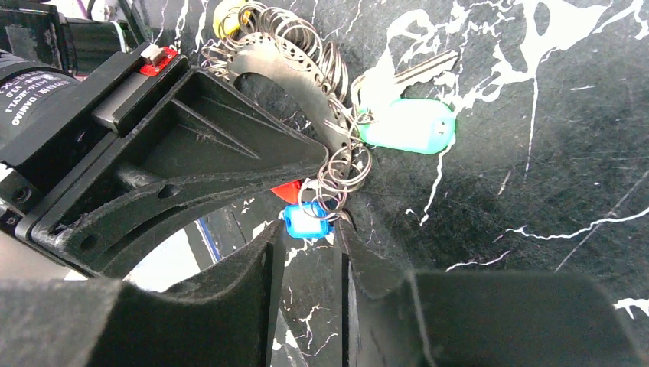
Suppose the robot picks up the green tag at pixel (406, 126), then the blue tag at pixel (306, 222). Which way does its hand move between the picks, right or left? Left
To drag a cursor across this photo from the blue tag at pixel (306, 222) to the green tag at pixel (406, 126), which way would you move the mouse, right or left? Right
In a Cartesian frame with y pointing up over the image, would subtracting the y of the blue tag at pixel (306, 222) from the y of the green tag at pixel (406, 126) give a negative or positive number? Positive
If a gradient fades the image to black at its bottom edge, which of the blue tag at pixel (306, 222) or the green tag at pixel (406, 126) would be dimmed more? The blue tag
